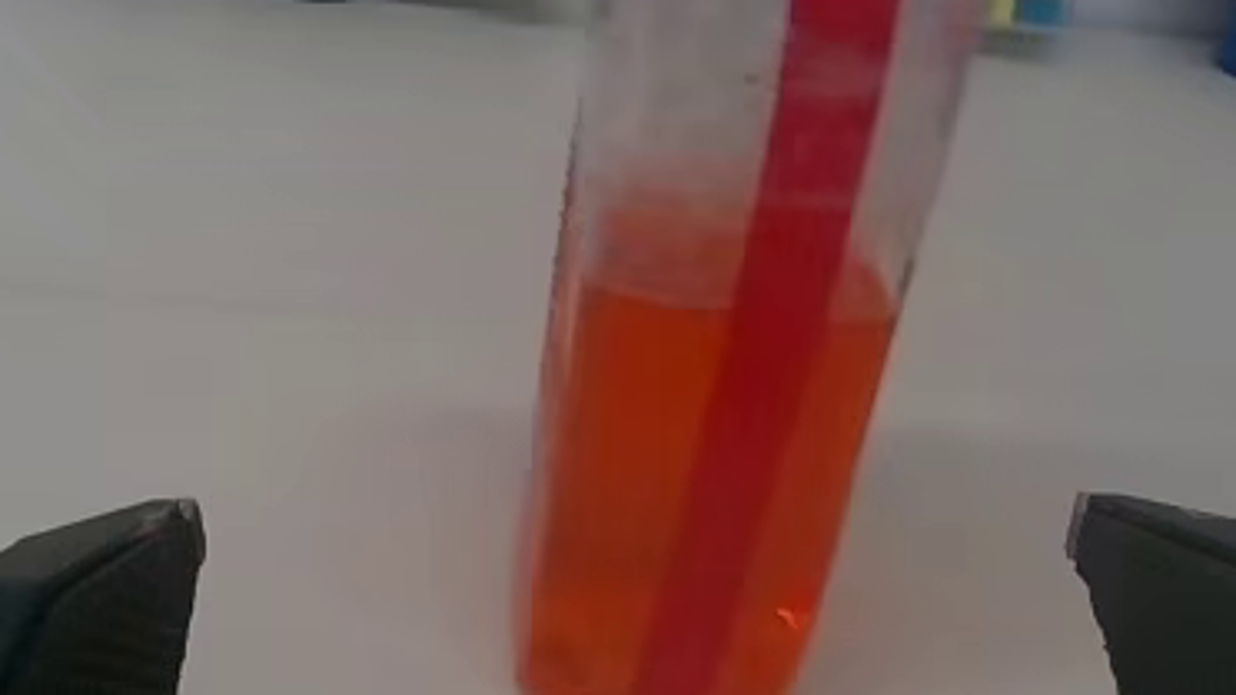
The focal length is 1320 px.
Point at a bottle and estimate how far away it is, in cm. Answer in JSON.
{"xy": [762, 184], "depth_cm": 15.1}
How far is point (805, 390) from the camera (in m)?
0.163
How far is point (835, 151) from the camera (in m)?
0.149
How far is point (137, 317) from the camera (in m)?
0.280
